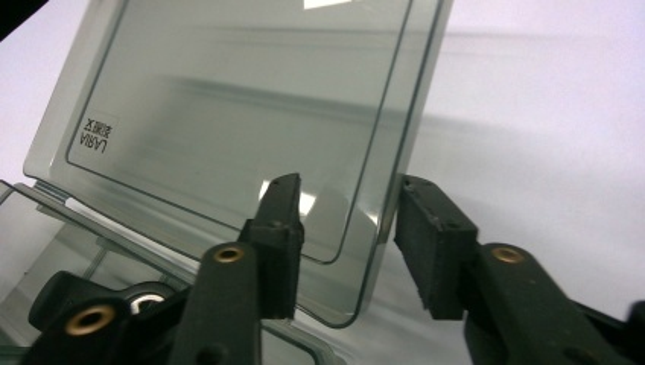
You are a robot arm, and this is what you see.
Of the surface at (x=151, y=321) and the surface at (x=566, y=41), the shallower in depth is the surface at (x=151, y=321).
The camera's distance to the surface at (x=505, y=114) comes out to 5.8 inches.
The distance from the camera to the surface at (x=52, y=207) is 5.6 inches.
